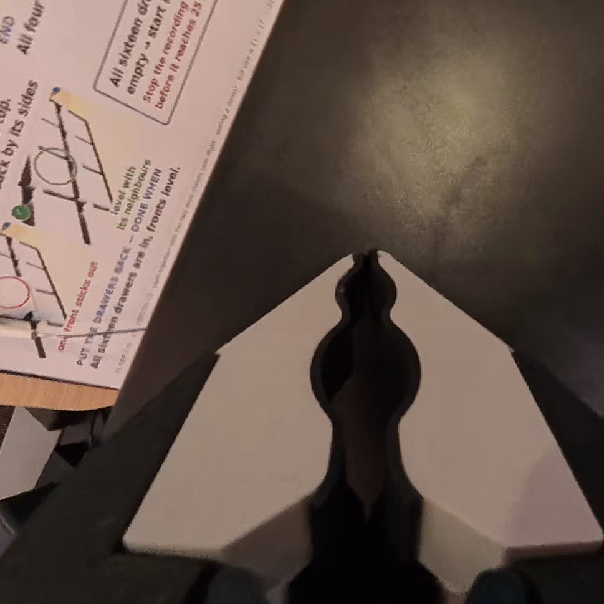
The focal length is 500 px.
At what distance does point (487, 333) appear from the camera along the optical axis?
9.8 centimetres

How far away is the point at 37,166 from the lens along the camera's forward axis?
245 mm

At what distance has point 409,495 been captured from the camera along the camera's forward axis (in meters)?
0.069

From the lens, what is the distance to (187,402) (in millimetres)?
89

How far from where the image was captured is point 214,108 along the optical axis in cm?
26.5

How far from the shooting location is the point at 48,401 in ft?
0.955

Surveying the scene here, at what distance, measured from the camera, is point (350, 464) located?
0.508 ft

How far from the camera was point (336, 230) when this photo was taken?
0.160m

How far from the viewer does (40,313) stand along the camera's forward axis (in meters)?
0.268
